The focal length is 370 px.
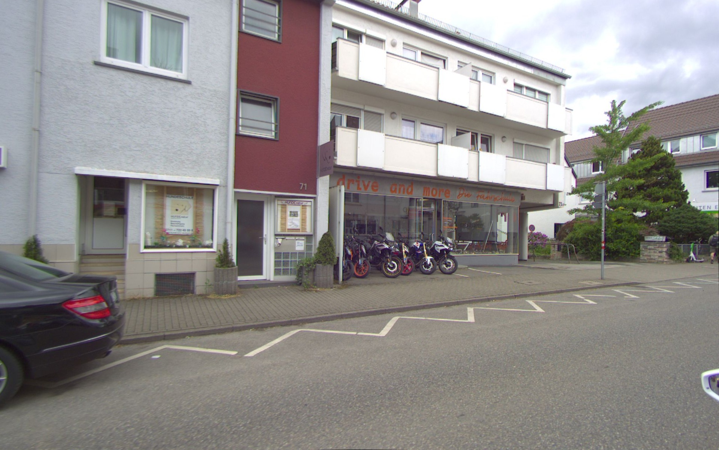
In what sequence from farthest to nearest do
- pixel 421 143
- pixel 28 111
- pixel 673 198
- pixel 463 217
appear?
pixel 673 198 → pixel 463 217 → pixel 421 143 → pixel 28 111

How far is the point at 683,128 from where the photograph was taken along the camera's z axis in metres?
29.1

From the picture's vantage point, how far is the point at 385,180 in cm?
1380

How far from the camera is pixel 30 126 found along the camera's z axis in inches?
265

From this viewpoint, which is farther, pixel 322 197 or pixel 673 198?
pixel 673 198

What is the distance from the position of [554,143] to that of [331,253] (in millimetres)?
15354

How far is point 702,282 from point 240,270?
1407 centimetres

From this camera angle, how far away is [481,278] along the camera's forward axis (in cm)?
1100

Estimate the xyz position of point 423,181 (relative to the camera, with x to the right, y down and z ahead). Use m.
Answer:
(2.45, -1.77, 14.70)

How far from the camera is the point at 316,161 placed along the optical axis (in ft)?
31.6

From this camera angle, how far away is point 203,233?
855 centimetres

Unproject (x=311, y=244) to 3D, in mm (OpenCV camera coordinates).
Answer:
(-1344, 422, 9714)

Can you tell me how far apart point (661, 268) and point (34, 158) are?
20.9 metres

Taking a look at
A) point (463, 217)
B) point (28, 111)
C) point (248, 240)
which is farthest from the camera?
point (463, 217)

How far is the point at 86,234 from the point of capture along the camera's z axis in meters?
8.34

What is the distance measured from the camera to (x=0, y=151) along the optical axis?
6.47 m

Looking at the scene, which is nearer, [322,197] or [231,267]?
[231,267]

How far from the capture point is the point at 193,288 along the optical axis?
8.02 m

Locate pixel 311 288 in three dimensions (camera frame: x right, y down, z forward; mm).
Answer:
(-1201, 1369, 8720)

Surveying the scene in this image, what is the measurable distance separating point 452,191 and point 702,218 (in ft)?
58.3

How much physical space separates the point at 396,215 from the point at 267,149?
1273cm

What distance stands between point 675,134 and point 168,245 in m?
36.9
